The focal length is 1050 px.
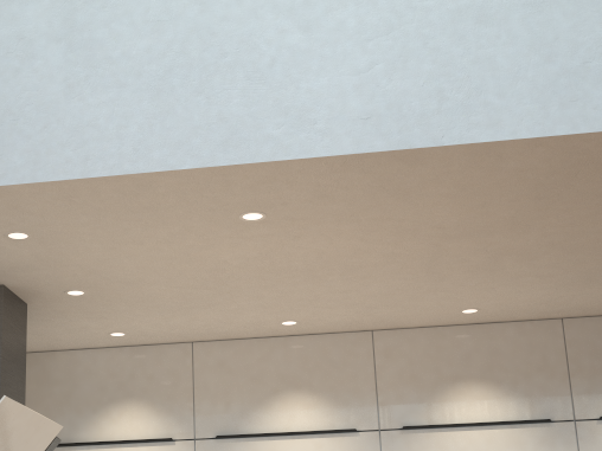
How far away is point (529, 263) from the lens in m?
4.11

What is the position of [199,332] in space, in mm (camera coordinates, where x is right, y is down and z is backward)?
(-471, 496, -4858)

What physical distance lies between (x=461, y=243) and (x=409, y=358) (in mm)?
1220

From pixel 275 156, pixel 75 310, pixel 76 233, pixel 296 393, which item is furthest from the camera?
pixel 296 393

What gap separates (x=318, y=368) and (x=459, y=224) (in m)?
1.53

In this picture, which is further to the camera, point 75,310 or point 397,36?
point 75,310

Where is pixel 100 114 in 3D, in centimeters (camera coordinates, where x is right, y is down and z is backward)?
(-60, -33, -314)

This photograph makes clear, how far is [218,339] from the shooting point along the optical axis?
5.01m

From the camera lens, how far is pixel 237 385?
4.94 m

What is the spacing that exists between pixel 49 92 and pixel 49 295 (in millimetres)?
1239

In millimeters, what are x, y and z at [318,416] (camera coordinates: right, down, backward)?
(80, 885, -4860)

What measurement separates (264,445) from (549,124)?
2388 millimetres

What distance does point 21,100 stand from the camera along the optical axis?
317 cm

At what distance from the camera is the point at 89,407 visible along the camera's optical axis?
195 inches

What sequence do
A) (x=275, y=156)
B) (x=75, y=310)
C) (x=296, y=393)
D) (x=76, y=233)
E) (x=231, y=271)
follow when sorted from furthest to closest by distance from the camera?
(x=296, y=393)
(x=75, y=310)
(x=231, y=271)
(x=76, y=233)
(x=275, y=156)

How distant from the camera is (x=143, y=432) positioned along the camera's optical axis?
16.1 feet

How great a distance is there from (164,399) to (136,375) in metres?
0.18

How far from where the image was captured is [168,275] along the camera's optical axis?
401 centimetres

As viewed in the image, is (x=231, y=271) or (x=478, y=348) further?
(x=478, y=348)

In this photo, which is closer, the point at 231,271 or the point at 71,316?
the point at 231,271

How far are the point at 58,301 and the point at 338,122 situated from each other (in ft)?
5.69

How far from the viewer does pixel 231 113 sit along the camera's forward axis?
3103 millimetres

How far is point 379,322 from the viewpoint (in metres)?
4.86
